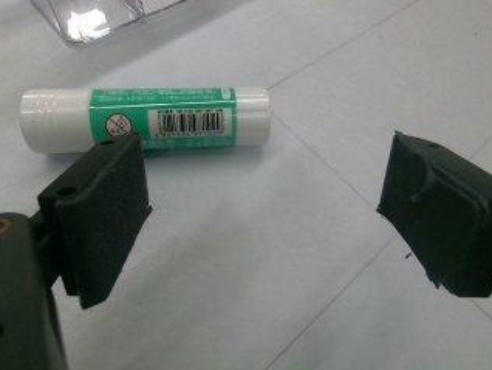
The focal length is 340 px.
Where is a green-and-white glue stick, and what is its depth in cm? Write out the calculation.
Location: (200, 116)
Edge pixels: (20, 121), (269, 118)
Span in the image = sqrt((269 - 20)**2 + (121 - 118)**2) = 249 px
Actual span ~ 9.6 cm
Distance from the camera = focal length * actual span / span in the image = 340 * 9.6 / 249 = 13.1 cm
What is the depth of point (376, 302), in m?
0.126
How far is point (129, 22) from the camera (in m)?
0.187
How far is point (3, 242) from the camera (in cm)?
6.4
